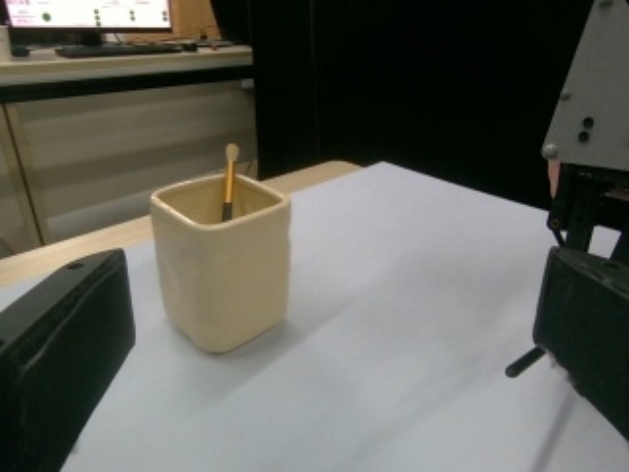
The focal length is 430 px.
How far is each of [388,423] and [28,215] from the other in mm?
1414

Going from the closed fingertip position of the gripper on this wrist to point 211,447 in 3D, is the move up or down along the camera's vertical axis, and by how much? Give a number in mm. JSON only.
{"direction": "down", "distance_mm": 119}

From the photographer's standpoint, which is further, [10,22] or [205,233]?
[10,22]

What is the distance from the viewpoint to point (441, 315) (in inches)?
14.81

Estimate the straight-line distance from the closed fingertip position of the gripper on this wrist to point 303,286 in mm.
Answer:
292

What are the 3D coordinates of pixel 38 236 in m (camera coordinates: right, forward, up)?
(-0.916, 1.350, -0.003)

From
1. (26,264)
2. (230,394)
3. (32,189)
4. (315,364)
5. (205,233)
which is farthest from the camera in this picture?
(32,189)

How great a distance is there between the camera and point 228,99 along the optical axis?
1760mm

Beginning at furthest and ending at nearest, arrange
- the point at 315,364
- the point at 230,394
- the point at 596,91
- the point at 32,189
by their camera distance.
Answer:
the point at 32,189 → the point at 315,364 → the point at 230,394 → the point at 596,91

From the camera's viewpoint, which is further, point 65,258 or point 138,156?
point 138,156

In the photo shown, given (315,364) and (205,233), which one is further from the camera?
(315,364)

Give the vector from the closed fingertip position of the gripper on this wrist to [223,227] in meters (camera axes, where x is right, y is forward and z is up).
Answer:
(-0.060, 0.148, 0.012)

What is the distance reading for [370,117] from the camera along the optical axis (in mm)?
1379

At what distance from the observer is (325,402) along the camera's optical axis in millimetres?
284

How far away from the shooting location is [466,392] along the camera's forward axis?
301 mm

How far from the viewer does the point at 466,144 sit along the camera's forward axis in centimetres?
114.1

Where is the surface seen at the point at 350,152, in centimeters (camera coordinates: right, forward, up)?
(12.5, 150.1, 29.2)

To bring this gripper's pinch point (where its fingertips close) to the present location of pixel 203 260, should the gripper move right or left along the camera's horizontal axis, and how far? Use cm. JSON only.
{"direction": "left", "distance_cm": 7.5}

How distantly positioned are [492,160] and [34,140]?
1.322 meters

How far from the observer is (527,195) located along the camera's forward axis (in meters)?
1.048

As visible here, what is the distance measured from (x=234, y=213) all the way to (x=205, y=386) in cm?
14.0

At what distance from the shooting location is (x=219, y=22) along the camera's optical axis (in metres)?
2.043

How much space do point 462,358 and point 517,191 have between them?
85.7cm

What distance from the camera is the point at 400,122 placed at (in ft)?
4.239

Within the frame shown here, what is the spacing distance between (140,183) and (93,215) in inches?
9.74

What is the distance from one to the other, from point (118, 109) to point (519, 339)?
57.00 inches

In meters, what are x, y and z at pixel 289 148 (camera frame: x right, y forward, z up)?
(-0.093, 1.589, 0.327)
